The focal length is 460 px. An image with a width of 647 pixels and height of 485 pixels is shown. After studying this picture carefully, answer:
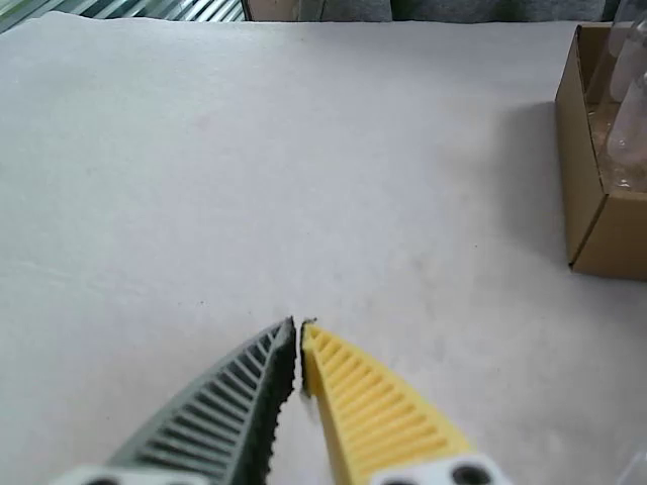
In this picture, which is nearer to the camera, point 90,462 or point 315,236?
point 90,462

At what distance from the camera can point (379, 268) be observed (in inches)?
10.93

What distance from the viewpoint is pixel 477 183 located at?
1.022 feet

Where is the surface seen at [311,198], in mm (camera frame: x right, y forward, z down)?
(-9, 322, -32)

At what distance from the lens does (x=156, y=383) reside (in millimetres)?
245

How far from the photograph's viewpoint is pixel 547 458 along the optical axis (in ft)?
0.67

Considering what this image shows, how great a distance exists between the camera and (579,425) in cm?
21.0

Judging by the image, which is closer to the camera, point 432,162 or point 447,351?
point 447,351

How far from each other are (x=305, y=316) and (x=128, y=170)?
0.21 m

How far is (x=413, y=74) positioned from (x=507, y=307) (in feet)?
0.81

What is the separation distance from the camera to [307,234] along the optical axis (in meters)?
0.30

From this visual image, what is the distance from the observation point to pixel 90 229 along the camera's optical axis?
1.086ft

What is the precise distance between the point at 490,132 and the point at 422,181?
7.3 cm

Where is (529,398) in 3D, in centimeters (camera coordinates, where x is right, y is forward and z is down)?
(9.8, 22.1, 7.4)

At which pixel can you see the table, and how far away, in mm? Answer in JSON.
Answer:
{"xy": [254, 152], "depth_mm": 364}

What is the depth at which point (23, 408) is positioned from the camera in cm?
24.5

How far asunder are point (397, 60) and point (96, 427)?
1.244 ft
